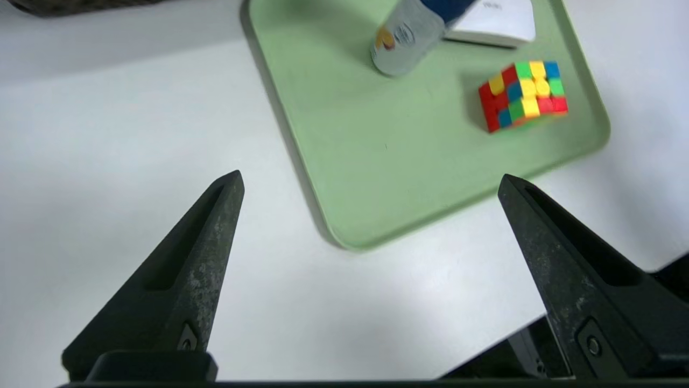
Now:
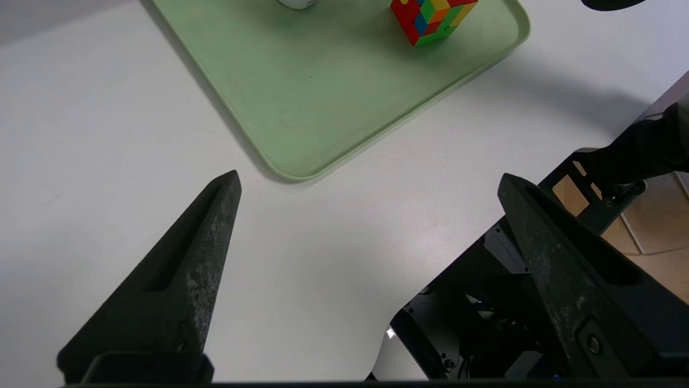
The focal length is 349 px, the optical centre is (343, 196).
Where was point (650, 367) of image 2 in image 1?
on the gripper
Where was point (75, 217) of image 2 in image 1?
[146, 243]
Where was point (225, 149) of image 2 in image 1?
[292, 204]
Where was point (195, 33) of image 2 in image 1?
[289, 83]
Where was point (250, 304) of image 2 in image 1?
[281, 360]
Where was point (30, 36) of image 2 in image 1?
[144, 62]
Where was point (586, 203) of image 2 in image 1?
hidden
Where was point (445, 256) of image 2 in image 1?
[472, 352]
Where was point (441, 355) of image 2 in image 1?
out of view
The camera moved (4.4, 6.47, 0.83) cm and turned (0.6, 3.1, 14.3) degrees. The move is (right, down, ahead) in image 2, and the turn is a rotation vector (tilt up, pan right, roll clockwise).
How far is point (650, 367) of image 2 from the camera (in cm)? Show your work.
Same point in image 1: it moves with the camera, so can't triangulate
Estimated depth ≈ 6.5 cm
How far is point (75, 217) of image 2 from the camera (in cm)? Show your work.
Same point in image 1: (146, 243)
Lens distortion: small
Without the rotation = (146, 243) rotated by (-0.6, -3.1, -14.3) degrees = (139, 299)
Shift in y = 299 - 217 = 82 px
Pixels from centre = 299 - 196 = 103 px
Depth = (focal length · move down - pixels from centre · move ahead) / shift = (349 · 6.47 - 103 · 0.83) / 82 = (2258.03 - 85.49) / 82 = 2172.54 / 82 = 26.5 cm
